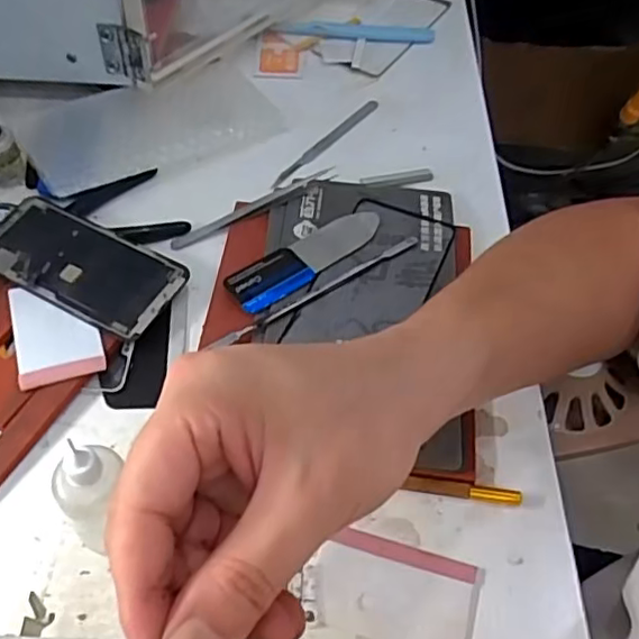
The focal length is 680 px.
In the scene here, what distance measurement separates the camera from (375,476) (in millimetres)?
204

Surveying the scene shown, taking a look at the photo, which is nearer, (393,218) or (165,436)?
(165,436)

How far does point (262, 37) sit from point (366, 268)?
0.28m

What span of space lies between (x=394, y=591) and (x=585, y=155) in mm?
722

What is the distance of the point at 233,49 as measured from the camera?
0.58 meters

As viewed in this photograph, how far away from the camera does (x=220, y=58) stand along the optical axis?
0.57m

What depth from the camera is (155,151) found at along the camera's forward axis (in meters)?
0.49

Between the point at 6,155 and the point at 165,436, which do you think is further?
the point at 6,155

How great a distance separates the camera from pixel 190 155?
509 mm

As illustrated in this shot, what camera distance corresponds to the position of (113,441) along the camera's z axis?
385mm

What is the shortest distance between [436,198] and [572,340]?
19.8 cm

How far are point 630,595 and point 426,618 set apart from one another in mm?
102

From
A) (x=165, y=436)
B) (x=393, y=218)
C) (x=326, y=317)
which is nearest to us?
(x=165, y=436)

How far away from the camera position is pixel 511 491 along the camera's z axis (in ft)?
1.24

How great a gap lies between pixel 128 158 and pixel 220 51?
155mm

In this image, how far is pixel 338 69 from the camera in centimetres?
60.2

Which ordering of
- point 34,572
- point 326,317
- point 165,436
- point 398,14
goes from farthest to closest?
point 398,14 → point 326,317 → point 34,572 → point 165,436

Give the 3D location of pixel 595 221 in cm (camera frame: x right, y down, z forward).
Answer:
(14.2, -5.0, 36.2)

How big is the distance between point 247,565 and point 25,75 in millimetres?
493

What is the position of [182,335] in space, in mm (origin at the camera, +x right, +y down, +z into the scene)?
(-87, 10, 426)

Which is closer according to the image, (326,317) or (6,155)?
(326,317)

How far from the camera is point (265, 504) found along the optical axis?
0.19 metres

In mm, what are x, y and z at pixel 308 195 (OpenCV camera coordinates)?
(-9, -89, 489)
